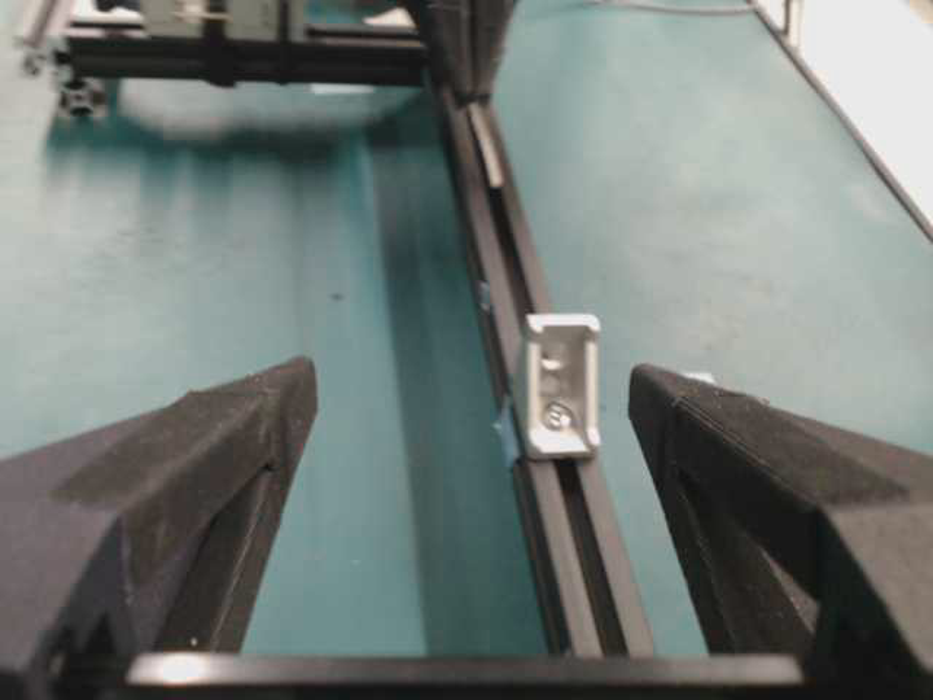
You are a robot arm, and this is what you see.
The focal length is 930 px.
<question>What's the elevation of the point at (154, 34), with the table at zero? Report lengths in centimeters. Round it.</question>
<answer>4</answer>
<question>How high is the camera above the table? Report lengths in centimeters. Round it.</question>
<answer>23</answer>
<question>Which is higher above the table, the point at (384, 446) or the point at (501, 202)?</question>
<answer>point at (501, 202)</answer>
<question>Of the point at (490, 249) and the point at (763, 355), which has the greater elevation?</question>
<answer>point at (490, 249)</answer>
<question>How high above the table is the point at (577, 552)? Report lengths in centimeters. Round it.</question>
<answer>3</answer>
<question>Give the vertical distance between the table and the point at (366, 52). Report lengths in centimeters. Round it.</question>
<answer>3</answer>
